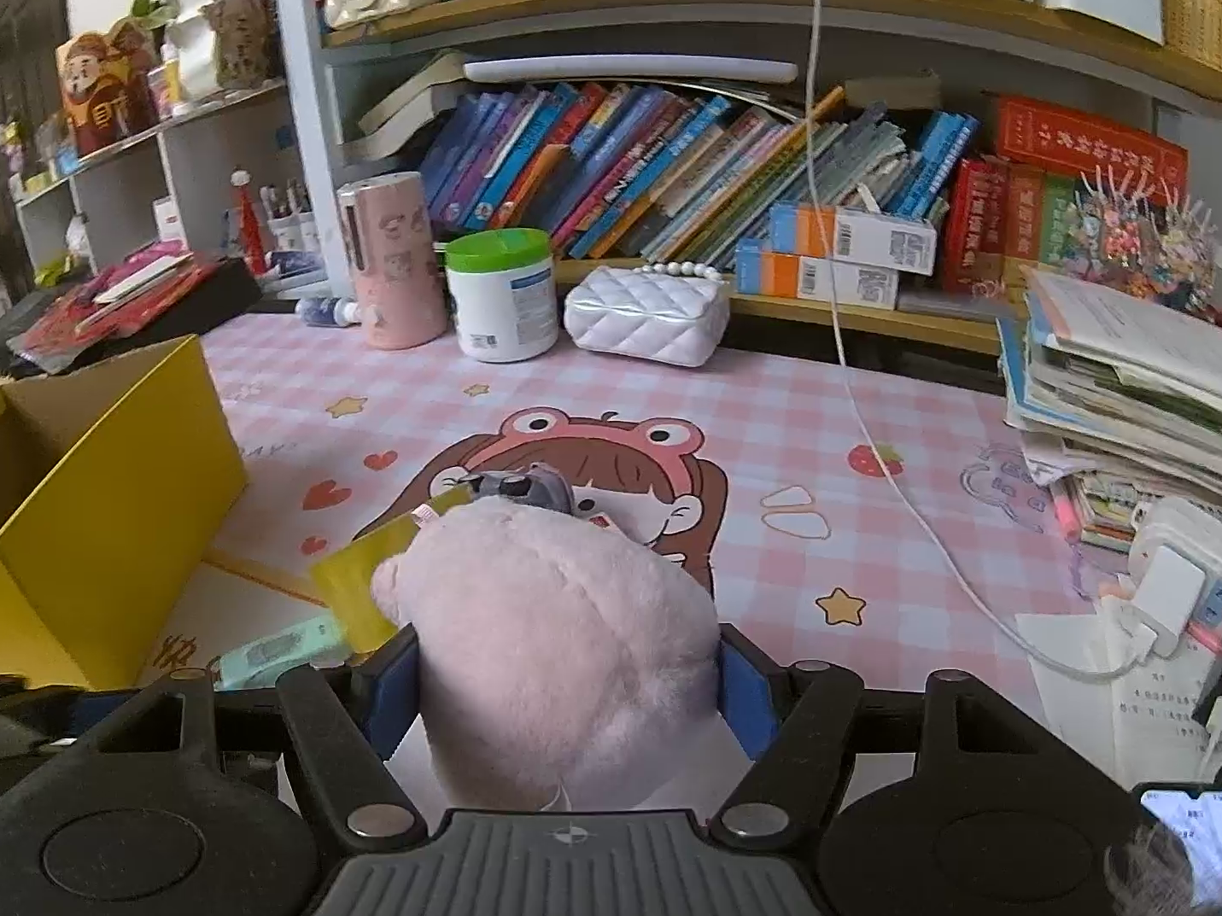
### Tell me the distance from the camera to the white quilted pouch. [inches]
19.0 in

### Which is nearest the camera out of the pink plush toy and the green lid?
the pink plush toy

